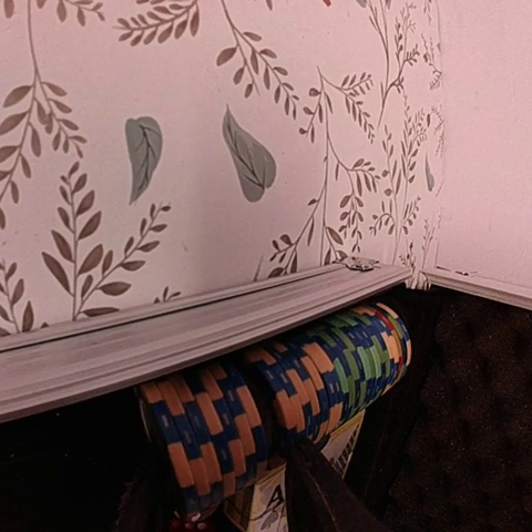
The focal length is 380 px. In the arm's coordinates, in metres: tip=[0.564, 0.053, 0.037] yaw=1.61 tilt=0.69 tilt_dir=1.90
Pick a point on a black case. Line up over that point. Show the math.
Black case: at (84, 355)
Spot straight below the gripper: (222, 457)
Gap right in the picture ~ -0.028 m
Gap up in the picture ~ 0.037 m
Picture right, in the arm's axes = (cos(yaw), sin(yaw)) = (cos(1.61), sin(1.61)) = (-0.039, 0.999)
Picture up, in the arm's axes = (-sin(yaw), cos(yaw)) = (-0.999, -0.039)
Move = gap right * picture right + gap up * picture up = -0.028 * (-0.039, 0.999) + 0.037 * (-0.999, -0.039) = (-0.036, -0.029) m
Goal = tip + move = (0.564, 0.053) + (-0.036, -0.029) = (0.528, 0.024) m
Length of the move = sqrt((-0.036)**2 + (-0.029)**2) = 0.046 m
Lined up before moving (within 0.02 m)? 0.046 >= 0.02, so no
